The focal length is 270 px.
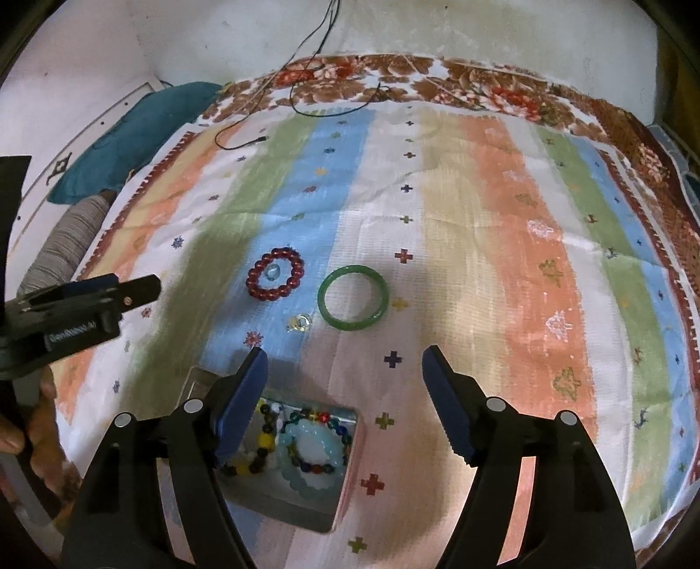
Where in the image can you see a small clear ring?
(299, 323)

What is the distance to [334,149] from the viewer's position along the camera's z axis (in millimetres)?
441

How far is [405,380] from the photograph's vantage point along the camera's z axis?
22.3 cm

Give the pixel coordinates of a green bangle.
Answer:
(353, 299)

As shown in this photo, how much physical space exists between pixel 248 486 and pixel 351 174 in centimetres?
42.1

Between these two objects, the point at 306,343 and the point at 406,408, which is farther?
the point at 306,343

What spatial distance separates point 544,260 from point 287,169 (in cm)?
41.5

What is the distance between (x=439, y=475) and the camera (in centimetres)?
17.2

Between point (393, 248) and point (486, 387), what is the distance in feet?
0.584

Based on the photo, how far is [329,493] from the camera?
174 millimetres

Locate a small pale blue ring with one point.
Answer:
[271, 272]

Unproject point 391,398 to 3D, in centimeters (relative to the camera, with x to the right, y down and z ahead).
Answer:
(3.6, 9.7, 21.8)

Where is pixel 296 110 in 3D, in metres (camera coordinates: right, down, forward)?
(-0.137, -0.452, 0.579)

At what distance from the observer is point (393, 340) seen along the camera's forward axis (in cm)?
24.5

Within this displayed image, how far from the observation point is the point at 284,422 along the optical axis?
21.0 cm

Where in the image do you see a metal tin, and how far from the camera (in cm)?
(280,495), 17.3 cm

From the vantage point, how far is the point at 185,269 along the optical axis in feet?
1.067

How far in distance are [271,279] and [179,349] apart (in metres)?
0.139

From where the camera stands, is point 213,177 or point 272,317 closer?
point 272,317

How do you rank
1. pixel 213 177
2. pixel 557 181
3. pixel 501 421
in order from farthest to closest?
pixel 213 177, pixel 557 181, pixel 501 421

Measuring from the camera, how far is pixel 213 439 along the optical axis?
6.5 centimetres
